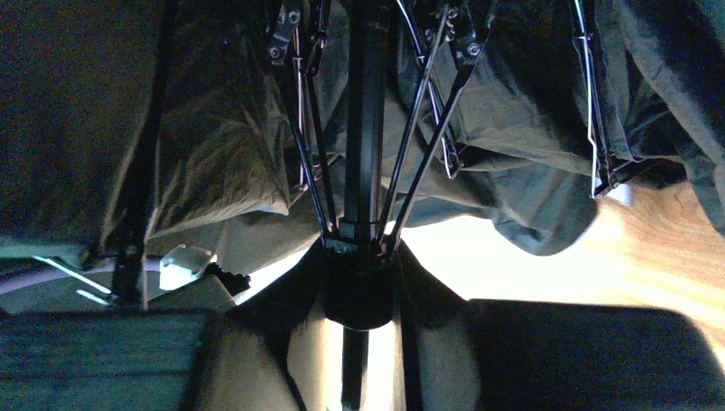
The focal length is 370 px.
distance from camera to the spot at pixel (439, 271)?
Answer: 468 mm
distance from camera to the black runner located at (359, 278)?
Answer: 113 mm
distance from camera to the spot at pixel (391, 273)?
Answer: 116 mm
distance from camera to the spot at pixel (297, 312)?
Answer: 79 mm
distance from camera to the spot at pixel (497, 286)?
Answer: 394 mm
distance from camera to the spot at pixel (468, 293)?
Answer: 418 mm
